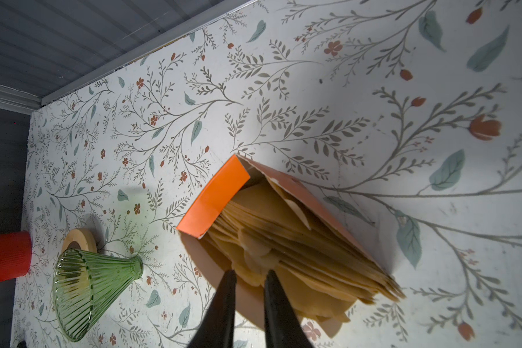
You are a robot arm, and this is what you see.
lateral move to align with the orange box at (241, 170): left by 0.3 cm
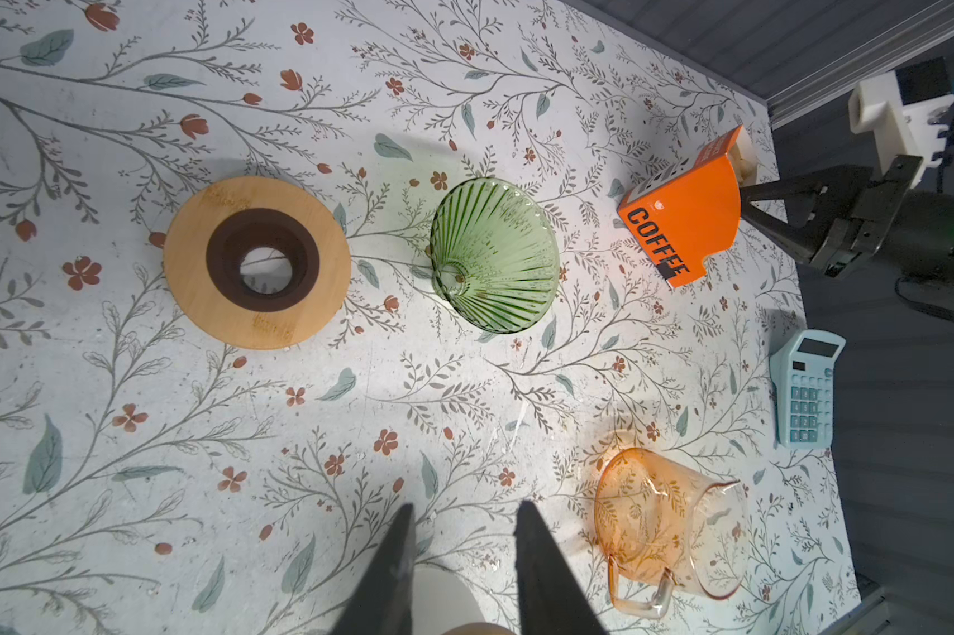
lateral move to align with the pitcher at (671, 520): right by 17.0 cm
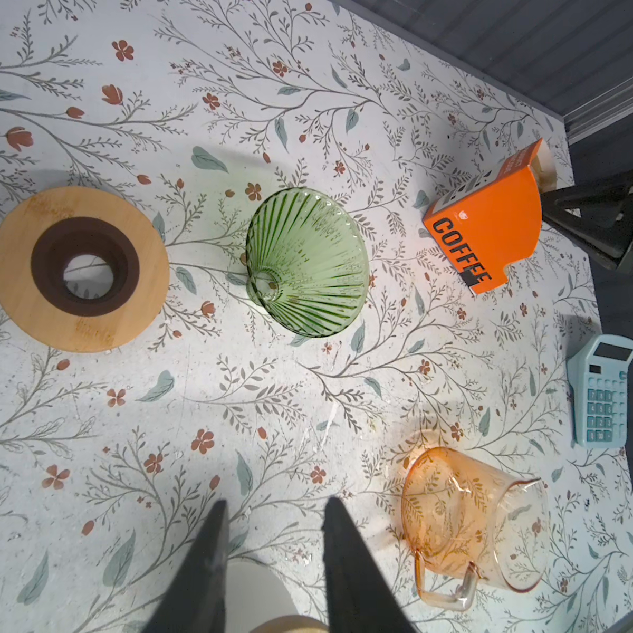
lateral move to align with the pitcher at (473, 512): right by 17.1 cm
